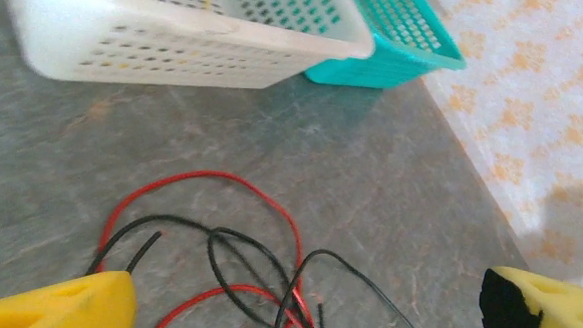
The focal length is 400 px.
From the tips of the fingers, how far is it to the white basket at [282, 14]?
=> roughly 31.5 cm
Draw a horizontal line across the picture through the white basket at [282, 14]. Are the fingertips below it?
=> yes
